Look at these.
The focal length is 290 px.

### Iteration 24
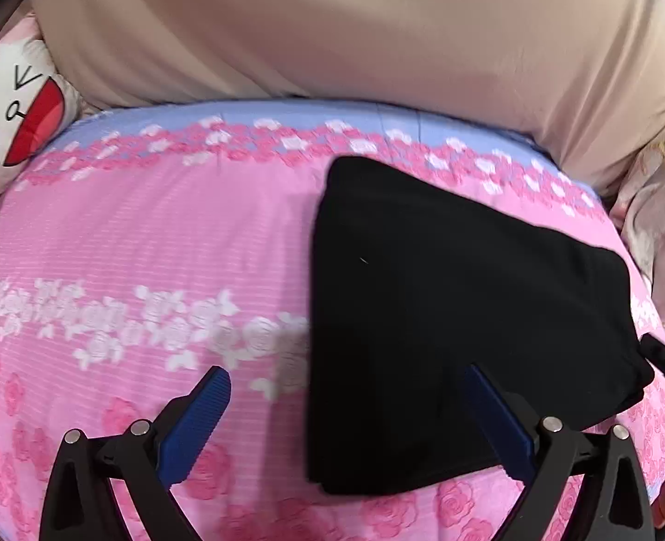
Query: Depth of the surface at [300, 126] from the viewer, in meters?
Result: 0.370 m

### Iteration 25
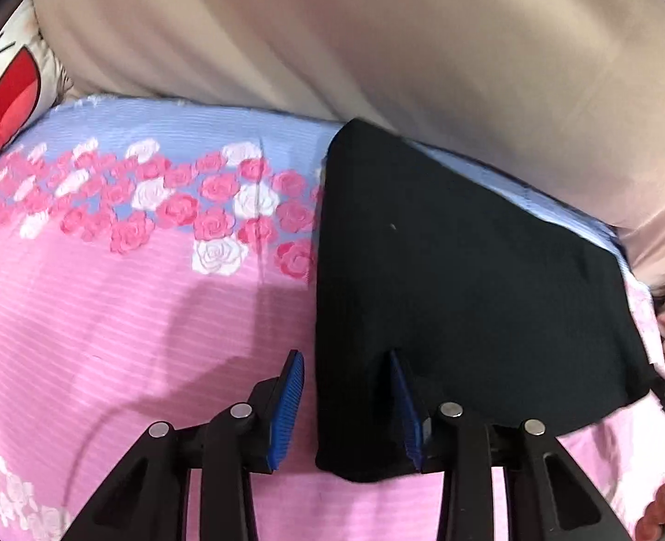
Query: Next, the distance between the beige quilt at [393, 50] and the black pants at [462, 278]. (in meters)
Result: 0.180 m
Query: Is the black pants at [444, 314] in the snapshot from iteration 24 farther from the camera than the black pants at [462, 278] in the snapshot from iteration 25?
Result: yes
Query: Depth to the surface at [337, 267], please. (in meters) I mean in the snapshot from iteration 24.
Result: 0.198 m
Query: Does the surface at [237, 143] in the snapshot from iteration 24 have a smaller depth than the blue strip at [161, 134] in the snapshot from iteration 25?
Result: no
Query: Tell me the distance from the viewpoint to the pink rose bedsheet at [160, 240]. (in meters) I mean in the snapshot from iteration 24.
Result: 0.214 m
